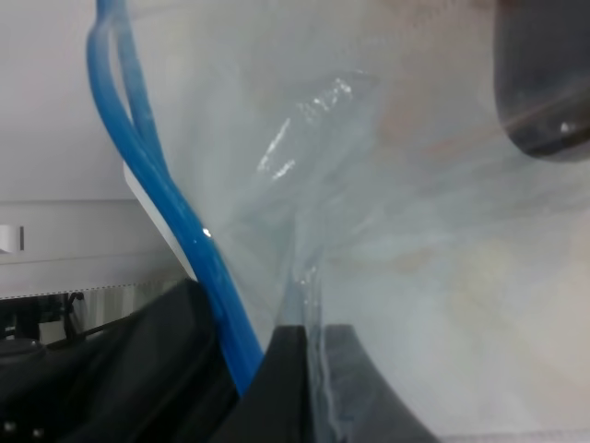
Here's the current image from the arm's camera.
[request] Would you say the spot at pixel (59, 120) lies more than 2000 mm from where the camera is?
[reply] Nope
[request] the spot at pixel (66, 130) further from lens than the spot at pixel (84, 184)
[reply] Nope
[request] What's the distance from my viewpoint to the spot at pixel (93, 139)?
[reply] Approximately 1018 mm
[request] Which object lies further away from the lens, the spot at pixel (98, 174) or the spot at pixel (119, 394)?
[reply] The spot at pixel (98, 174)
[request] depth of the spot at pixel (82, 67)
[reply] Approximately 864 mm
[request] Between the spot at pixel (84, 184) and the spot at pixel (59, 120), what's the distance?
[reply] Approximately 214 mm
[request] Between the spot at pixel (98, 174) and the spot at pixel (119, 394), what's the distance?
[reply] Approximately 1076 mm
